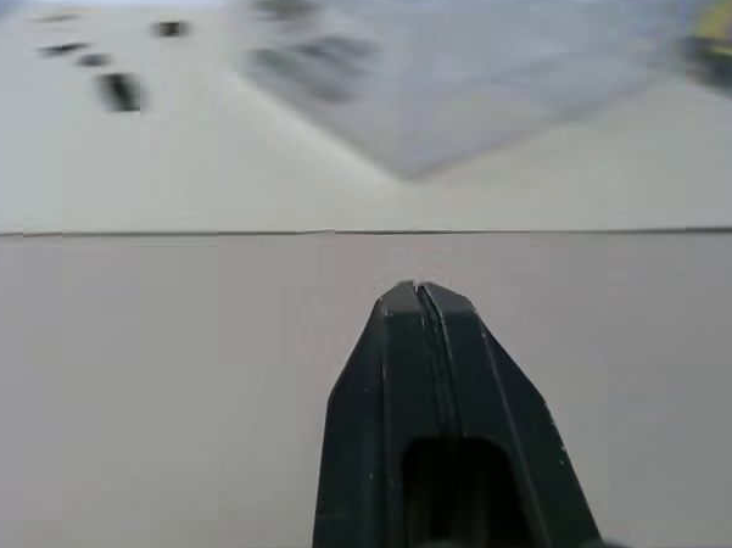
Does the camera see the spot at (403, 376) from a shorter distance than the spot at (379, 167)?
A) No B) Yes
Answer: B) Yes
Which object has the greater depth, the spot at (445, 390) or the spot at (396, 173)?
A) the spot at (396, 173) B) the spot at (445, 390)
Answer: A) the spot at (396, 173)
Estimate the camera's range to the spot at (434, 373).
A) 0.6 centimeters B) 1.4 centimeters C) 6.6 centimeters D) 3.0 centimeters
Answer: C) 6.6 centimeters
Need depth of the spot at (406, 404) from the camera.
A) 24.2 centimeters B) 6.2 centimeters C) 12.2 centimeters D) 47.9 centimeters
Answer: B) 6.2 centimeters
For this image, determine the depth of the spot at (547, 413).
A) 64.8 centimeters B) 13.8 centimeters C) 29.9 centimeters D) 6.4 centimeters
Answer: D) 6.4 centimeters
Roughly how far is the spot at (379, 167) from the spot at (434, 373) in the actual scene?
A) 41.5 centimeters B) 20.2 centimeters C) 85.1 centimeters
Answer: B) 20.2 centimeters
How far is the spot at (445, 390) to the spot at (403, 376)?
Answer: 0.6 centimeters
